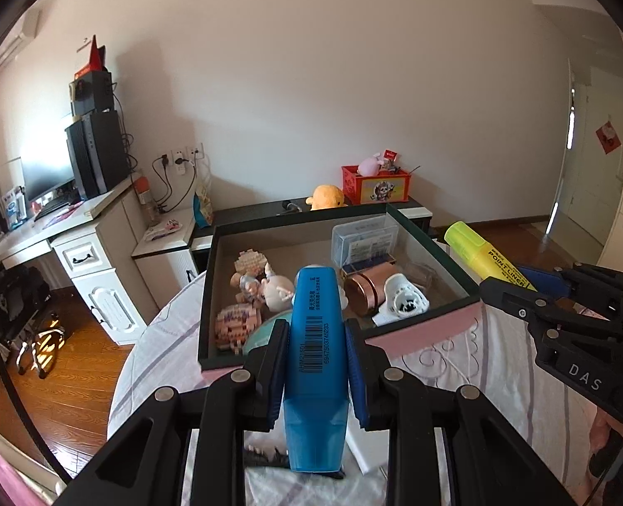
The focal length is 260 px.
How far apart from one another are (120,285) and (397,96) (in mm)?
1696

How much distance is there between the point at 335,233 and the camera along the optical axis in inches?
12.91

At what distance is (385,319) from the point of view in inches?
9.52

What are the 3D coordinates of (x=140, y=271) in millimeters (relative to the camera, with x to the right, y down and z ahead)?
(-808, 83, 1011)

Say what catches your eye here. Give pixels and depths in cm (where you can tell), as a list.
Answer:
- clear plastic case (363, 241)
- white charger (367, 450): 14.4 cm
- copper tin (367, 288): 26.2 cm
- pink box (427, 327): 21.8 cm
- blue highlighter (315, 353): 9.9 cm

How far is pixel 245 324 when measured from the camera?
24.7 cm

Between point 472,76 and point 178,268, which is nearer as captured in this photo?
point 178,268

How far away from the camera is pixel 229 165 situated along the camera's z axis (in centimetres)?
123.8

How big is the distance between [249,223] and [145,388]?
268 mm

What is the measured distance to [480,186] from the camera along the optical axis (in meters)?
1.67

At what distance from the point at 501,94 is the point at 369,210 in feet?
6.49

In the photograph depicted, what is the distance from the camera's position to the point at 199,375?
0.22 meters

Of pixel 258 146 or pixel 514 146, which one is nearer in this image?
pixel 258 146

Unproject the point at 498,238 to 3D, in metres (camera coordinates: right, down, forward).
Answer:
(1.639, -0.139, 1.802)

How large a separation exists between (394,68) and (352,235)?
1.37 meters

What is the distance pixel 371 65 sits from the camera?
109.6 centimetres

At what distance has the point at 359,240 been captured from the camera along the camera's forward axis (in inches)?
12.88

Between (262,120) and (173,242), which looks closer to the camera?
(173,242)
